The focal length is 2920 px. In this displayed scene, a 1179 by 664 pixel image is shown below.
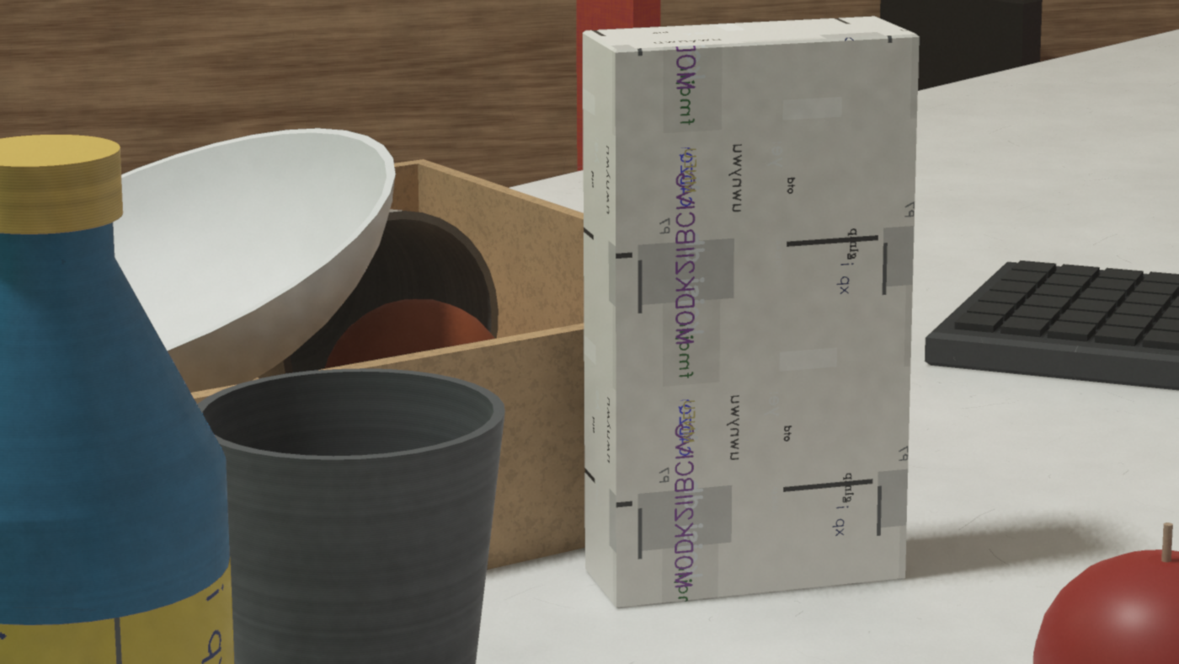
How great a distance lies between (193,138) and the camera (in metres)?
3.854

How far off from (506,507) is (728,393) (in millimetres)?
90

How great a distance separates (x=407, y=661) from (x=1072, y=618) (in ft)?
0.569

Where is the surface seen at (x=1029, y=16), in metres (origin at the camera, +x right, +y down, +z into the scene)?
(0.582, -0.417, 3.858)

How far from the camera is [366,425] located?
80.6cm

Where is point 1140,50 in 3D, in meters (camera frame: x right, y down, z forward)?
(0.357, -0.182, 1.889)

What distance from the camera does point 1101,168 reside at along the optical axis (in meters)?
1.539

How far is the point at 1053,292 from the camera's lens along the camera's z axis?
1.219 m

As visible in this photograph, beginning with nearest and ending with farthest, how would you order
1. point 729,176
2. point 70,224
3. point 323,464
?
1. point 70,224
2. point 323,464
3. point 729,176

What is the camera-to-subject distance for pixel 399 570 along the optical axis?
74.3cm

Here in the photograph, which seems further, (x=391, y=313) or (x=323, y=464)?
(x=391, y=313)

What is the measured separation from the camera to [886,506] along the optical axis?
3.036ft

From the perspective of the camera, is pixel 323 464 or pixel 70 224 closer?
pixel 70 224

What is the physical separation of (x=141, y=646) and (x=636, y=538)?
1.185 ft

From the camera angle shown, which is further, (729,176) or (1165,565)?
(729,176)

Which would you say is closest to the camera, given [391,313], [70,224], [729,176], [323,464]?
[70,224]

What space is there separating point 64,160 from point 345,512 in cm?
20.2

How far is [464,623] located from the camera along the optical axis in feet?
2.511

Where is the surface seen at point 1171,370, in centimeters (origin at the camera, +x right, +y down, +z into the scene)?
(22.7, 1.5, 113.6)

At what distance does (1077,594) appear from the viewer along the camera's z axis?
0.766m

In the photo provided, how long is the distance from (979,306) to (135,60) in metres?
2.742

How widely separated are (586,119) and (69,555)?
381 mm

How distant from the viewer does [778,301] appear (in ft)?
2.945
